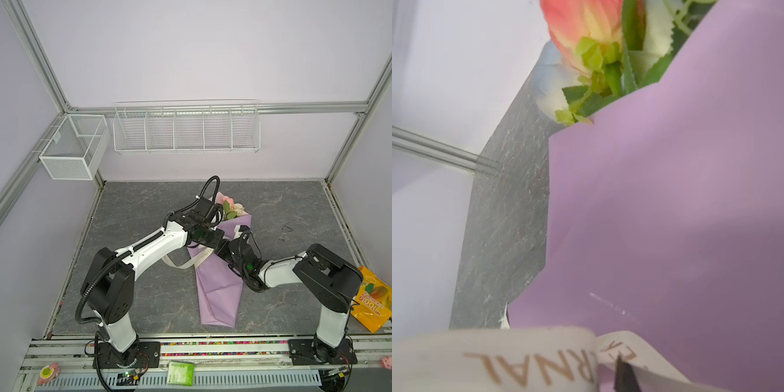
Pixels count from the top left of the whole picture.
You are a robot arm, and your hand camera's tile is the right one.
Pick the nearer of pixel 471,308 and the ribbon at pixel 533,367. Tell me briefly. The ribbon at pixel 533,367.
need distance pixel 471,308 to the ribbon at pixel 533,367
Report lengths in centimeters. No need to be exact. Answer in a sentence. That's roughly 42 cm.
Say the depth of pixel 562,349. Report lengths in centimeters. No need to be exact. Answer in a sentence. It's roughly 9 cm from the lens.
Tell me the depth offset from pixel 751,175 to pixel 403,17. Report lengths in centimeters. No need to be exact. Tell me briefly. Just about 37 cm.
